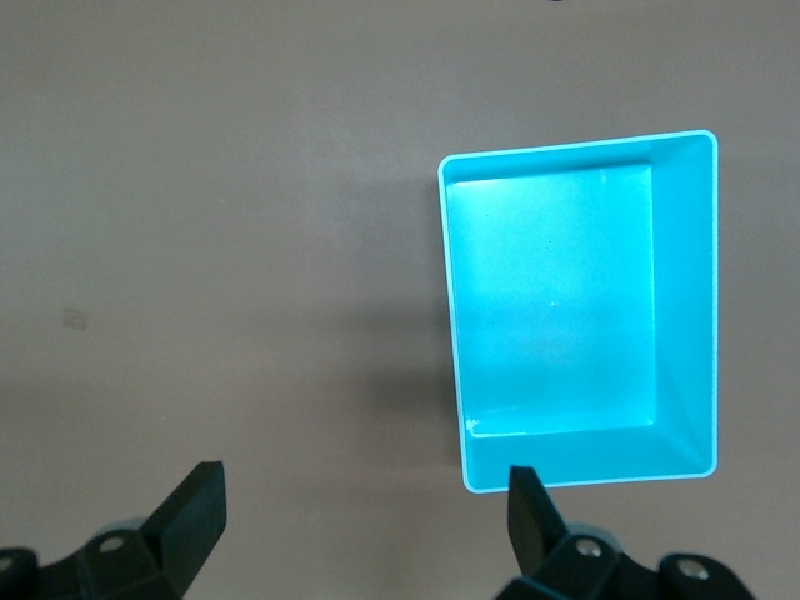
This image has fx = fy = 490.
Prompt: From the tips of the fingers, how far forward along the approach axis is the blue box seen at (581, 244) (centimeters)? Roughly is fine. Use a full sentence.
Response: Measured along the approach axis, the fingertips are short of the blue box seen at (581, 244) by 37cm.

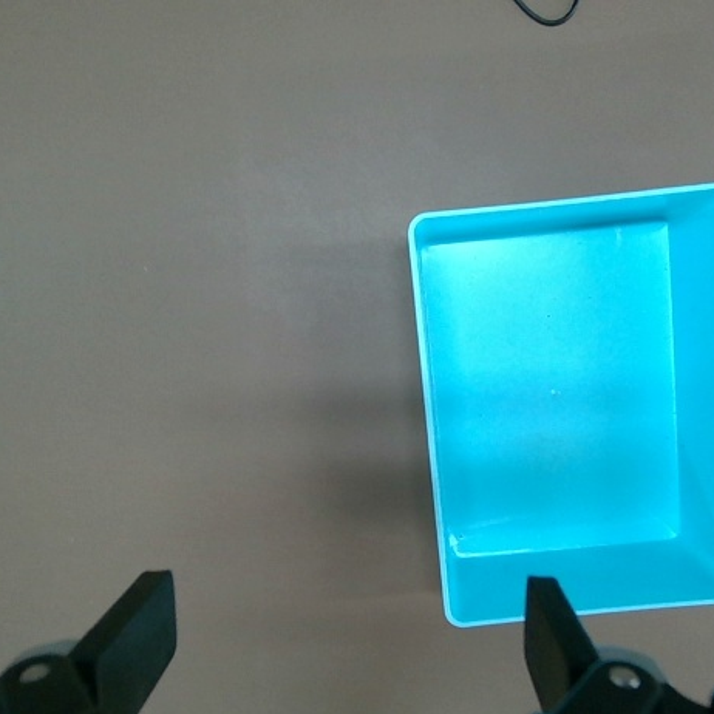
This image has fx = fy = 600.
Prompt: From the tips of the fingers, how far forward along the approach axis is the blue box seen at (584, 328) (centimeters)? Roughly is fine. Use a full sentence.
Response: Measured along the approach axis, the fingertips are short of the blue box seen at (584, 328) by 38cm.

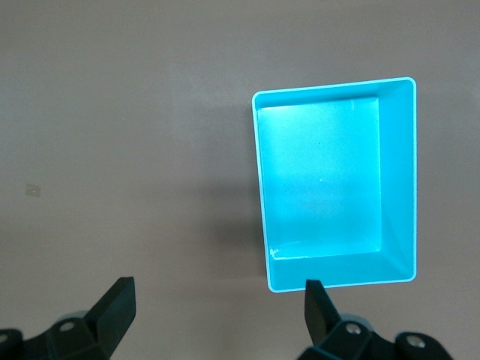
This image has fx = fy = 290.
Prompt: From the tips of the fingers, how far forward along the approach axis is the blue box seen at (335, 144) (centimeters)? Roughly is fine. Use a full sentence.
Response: Measured along the approach axis, the fingertips are short of the blue box seen at (335, 144) by 38cm.

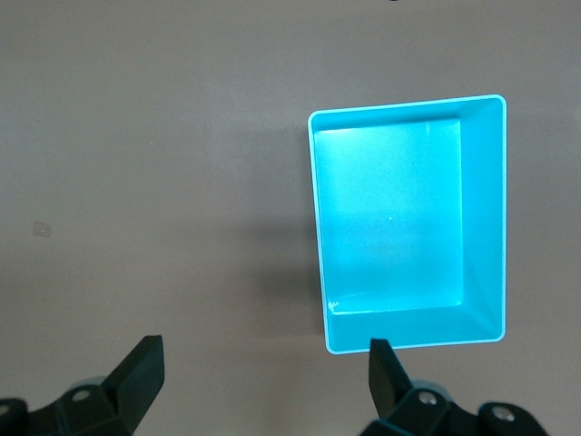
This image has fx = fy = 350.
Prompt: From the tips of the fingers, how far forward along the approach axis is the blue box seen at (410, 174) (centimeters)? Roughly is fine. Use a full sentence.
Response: Measured along the approach axis, the fingertips are short of the blue box seen at (410, 174) by 38cm.

